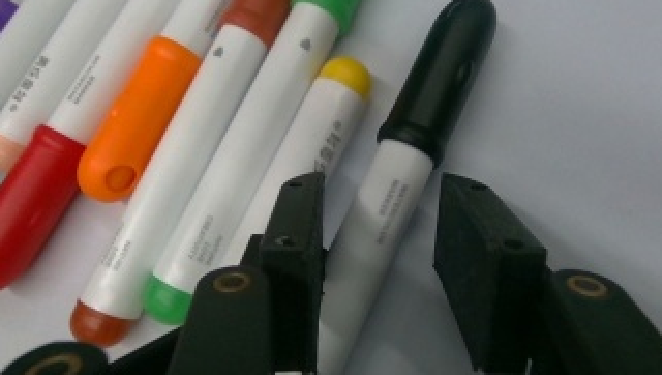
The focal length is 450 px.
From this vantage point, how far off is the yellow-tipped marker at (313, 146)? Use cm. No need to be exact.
11 cm
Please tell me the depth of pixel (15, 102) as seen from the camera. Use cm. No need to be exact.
13 cm
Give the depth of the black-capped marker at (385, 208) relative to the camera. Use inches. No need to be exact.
4 in
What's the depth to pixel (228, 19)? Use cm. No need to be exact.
12 cm
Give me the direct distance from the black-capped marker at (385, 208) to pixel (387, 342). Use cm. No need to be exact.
3 cm
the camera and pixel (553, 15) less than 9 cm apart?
no
